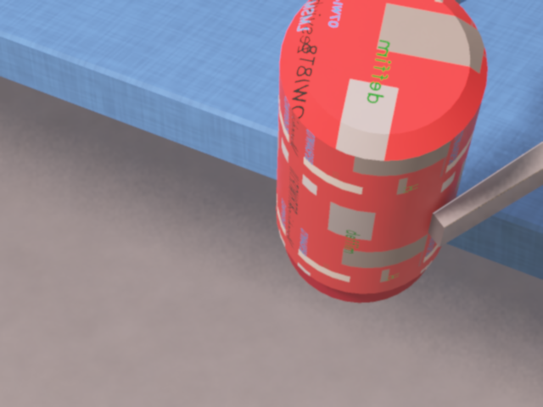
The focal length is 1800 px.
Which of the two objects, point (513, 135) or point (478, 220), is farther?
point (513, 135)

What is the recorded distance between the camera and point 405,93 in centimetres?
53.9

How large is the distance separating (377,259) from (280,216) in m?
0.04

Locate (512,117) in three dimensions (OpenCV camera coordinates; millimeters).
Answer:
(111, -39, 824)

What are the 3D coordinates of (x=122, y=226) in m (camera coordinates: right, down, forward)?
(-0.150, 0.023, 1.809)

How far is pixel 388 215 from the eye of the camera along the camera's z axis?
0.58m

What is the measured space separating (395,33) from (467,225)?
0.09 metres

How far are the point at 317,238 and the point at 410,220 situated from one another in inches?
1.57

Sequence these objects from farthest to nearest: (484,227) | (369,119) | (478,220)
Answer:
(484,227)
(478,220)
(369,119)

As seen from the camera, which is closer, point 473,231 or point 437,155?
point 437,155

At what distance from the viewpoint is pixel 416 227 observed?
599 millimetres

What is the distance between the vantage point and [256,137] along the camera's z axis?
32.68 inches

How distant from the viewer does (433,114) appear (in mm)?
536

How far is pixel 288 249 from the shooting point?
0.65 metres

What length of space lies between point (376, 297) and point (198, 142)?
0.700 ft

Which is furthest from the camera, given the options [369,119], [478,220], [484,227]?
[484,227]

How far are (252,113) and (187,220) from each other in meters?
0.98

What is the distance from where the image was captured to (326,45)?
544 mm

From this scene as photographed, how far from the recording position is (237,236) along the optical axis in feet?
5.88

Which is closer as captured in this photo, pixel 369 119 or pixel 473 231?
pixel 369 119

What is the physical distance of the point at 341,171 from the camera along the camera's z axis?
552 mm

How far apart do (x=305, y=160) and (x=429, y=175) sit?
0.129 feet

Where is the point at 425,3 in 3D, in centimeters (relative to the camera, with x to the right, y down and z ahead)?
(4.7, -6.1, 55.0)
